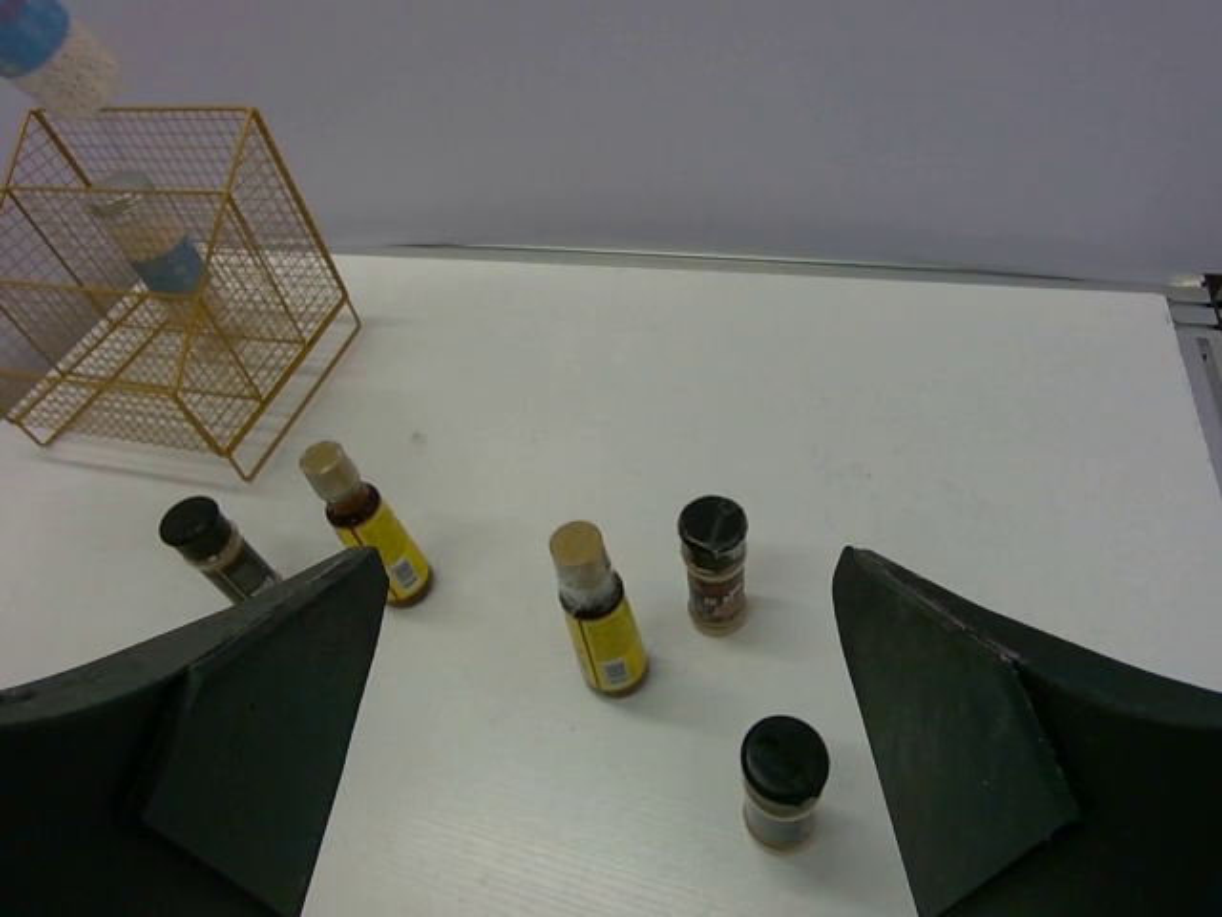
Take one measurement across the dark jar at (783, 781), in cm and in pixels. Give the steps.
Real span ~ 3.8 cm
Edge pixels: (743, 784), (827, 779)
Apparent span = sqrt((827 - 743)**2 + (784 - 779)**2) = 84 px
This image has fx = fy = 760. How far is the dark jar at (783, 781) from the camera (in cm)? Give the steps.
Distance from the camera = focal length * real span / apparent span = 760 * 3.8 / 84 = 34.4 cm
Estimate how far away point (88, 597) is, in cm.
60.4
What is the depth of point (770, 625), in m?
0.50
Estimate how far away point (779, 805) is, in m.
0.34
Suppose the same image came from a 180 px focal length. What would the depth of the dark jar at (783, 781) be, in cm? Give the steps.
Distance from the camera = focal length * real span / apparent span = 180 * 3.8 / 84 = 8.1 cm
